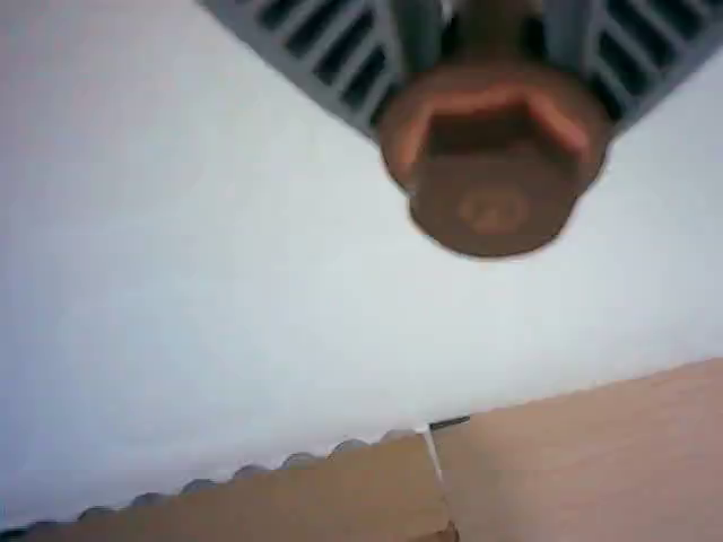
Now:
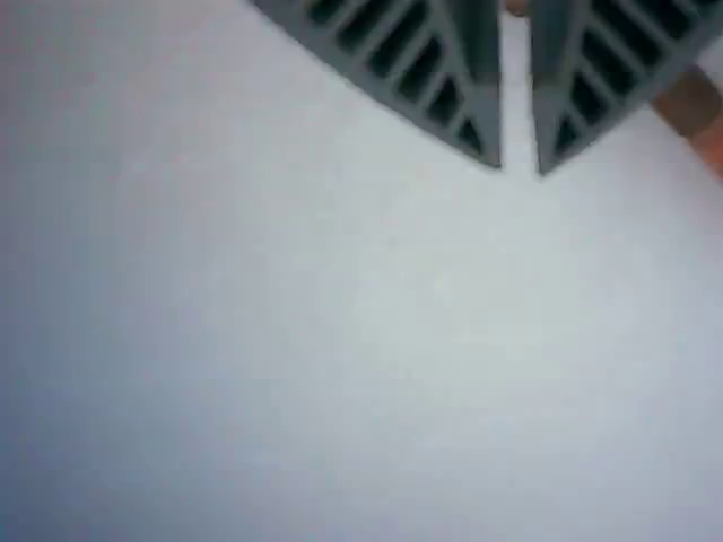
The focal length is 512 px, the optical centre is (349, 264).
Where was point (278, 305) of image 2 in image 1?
[332, 387]
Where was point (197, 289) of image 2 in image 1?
[273, 377]
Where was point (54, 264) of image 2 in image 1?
[171, 363]
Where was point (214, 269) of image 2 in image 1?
[283, 361]
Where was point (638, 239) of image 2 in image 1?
[597, 321]
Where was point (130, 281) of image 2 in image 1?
[226, 374]
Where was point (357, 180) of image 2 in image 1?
[383, 282]
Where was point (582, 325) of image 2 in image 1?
[554, 392]
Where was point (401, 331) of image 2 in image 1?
[422, 403]
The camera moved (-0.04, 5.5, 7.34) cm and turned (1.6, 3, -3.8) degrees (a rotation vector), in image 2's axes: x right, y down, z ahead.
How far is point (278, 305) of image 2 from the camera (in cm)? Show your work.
In image 1: (332, 387)
Lens distortion: small
Without the rotation = (332, 387) rotated by (-1.6, -3, 3.8) degrees = (296, 400)
Shift in y = 400 − 305 = 95 px
Pixels from centre = 400 − 264 = 136 px
Depth = (focal length × move down − pixels from centre × move ahead) ÷ shift = (512 × 5.5 − 136 × 7.34) ÷ 95 = (2816 − 998.24) ÷ 95 = 1817.76 ÷ 95 = 19.1 cm
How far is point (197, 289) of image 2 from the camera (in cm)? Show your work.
In image 1: (273, 377)
Lens distortion: small
Without the rotation = (273, 377) rotated by (-1.6, -3, 3.8) degrees = (237, 387)
Shift in y = 387 − 289 = 98 px
Pixels from centre = 387 − 264 = 123 px
Depth = (focal length × move down − pixels from centre × move ahead) ÷ shift = (512 × 5.5 − 123 × 7.34) ÷ 98 = (2816 − 902.82) ÷ 98 = 1913.18 ÷ 98 = 19.5 cm
